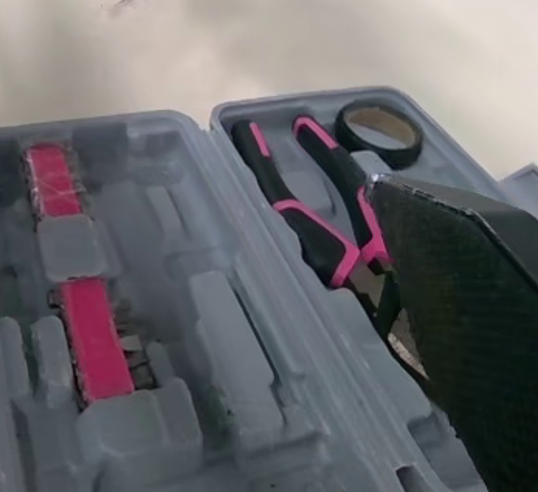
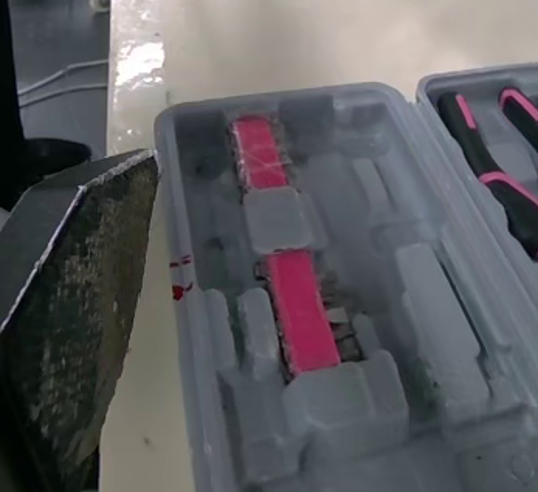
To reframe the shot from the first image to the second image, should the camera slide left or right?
Left
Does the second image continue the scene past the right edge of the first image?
No
